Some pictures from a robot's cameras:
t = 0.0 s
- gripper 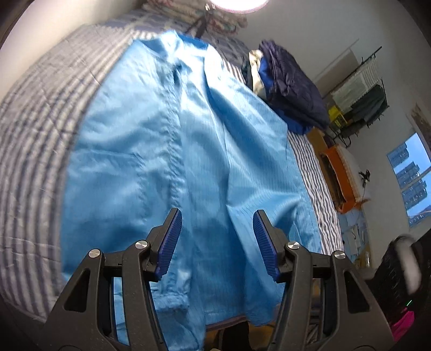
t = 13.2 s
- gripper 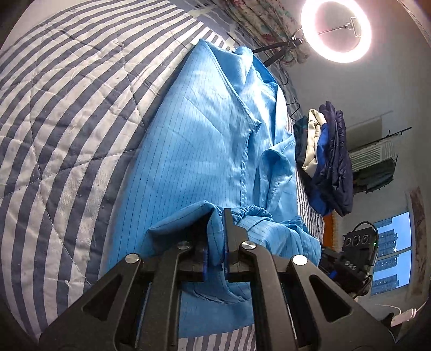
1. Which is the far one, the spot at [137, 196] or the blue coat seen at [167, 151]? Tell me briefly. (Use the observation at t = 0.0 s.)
The farther one is the blue coat seen at [167, 151].
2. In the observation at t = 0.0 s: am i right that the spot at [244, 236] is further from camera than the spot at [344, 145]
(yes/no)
no
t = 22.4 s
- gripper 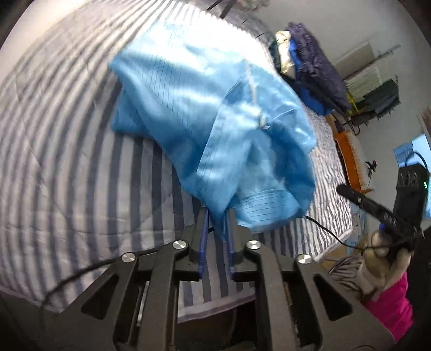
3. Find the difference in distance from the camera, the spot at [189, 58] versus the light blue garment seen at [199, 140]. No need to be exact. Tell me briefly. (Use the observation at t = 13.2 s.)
About 38 mm further away.
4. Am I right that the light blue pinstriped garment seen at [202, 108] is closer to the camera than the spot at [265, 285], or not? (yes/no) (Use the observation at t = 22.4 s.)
no
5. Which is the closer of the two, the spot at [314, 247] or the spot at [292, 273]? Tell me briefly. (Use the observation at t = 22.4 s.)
The spot at [292, 273] is the nearer one.
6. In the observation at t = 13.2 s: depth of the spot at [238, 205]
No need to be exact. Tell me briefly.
The depth is 187 mm.
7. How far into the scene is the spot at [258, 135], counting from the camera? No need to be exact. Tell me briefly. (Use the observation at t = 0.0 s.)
I'd say 325 mm.
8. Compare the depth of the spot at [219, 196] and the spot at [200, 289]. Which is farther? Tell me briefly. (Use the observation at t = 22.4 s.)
The spot at [200, 289] is more distant.
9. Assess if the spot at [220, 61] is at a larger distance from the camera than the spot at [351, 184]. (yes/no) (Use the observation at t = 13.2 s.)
no
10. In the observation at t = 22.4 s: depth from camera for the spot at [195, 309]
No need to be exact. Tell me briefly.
About 127 mm.
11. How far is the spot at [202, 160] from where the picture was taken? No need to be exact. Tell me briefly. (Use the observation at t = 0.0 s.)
Estimated at 244 mm.
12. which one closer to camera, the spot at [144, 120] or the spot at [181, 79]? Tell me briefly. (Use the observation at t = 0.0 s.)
Closer: the spot at [144, 120]
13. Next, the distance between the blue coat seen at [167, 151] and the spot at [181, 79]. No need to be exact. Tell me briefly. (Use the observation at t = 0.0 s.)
They're about 196 mm apart.
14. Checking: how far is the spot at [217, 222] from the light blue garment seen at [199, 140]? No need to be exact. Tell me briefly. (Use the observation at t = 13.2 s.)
roughly 92 mm
